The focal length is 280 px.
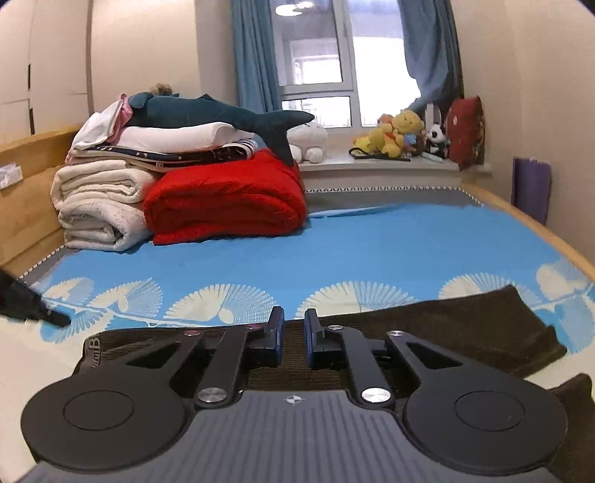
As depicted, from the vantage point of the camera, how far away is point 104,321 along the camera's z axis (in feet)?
1.853

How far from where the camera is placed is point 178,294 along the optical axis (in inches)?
26.33

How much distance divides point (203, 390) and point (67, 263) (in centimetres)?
125.7

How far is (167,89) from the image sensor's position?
1.160 meters

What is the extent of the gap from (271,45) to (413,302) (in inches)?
76.96

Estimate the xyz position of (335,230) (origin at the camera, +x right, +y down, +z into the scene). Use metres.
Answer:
(0.132, -0.065, 0.927)

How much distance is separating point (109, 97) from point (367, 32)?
188.3cm

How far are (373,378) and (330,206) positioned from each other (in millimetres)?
1097

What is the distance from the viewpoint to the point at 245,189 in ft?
2.776

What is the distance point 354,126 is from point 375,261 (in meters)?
1.629

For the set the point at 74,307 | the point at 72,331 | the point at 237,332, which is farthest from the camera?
the point at 74,307

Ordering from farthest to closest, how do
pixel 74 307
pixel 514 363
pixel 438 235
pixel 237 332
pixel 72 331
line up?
pixel 438 235 → pixel 74 307 → pixel 72 331 → pixel 514 363 → pixel 237 332

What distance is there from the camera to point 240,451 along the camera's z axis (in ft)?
0.132

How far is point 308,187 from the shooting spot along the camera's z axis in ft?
4.428

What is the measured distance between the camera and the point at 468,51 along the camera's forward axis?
101.2 cm

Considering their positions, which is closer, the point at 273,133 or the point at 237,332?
the point at 237,332

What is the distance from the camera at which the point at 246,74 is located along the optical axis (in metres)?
1.640

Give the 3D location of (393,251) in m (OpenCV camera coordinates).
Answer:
(0.275, 0.003, 0.757)

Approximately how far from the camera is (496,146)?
1.060 meters

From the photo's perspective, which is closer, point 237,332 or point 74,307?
point 237,332

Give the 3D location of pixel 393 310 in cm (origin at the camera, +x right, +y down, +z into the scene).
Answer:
(18.7, 11.5, 50.5)

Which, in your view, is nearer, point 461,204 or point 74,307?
point 74,307

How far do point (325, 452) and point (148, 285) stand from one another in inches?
31.56
